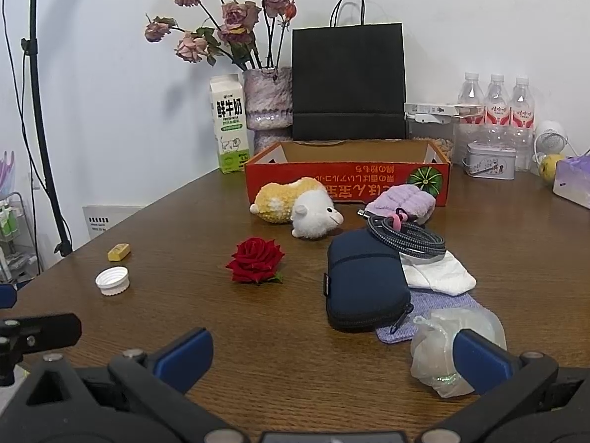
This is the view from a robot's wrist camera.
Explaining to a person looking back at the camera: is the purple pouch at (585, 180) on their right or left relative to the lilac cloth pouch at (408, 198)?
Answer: Left
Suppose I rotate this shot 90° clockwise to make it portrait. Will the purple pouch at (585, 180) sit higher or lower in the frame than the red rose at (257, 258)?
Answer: Lower
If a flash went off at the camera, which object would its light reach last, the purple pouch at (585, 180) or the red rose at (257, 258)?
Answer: The purple pouch
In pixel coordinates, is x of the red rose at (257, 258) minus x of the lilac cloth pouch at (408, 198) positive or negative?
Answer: Negative
